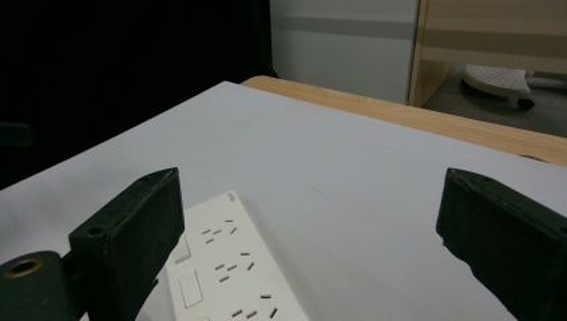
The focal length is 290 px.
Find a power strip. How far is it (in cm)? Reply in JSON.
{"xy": [229, 285], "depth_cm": 22.6}
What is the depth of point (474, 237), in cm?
8.0
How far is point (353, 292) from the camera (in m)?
0.233
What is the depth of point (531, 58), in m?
1.131
